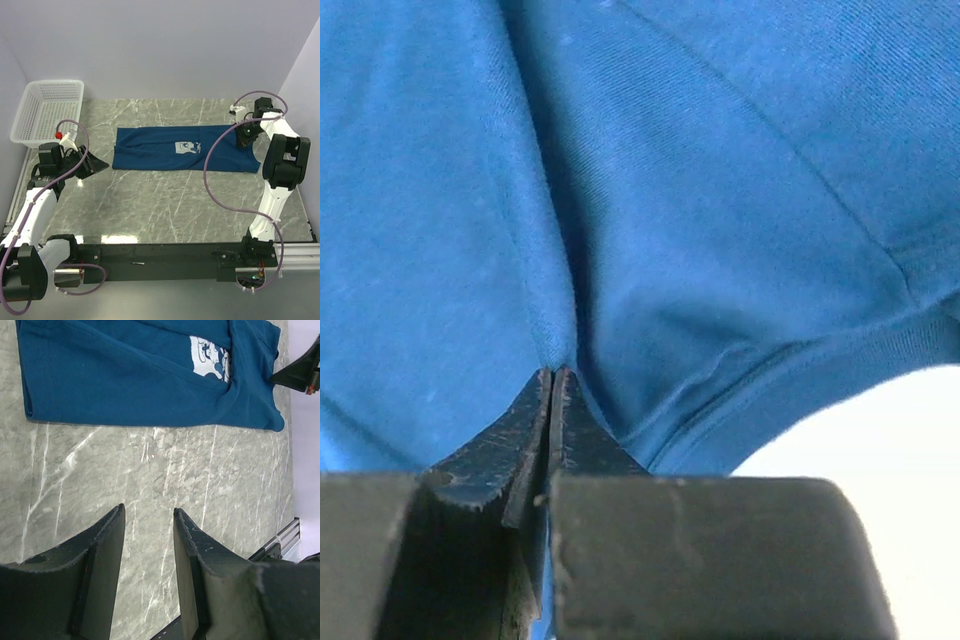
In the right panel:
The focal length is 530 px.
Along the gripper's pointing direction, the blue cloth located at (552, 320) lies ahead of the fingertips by 0.5 inches.
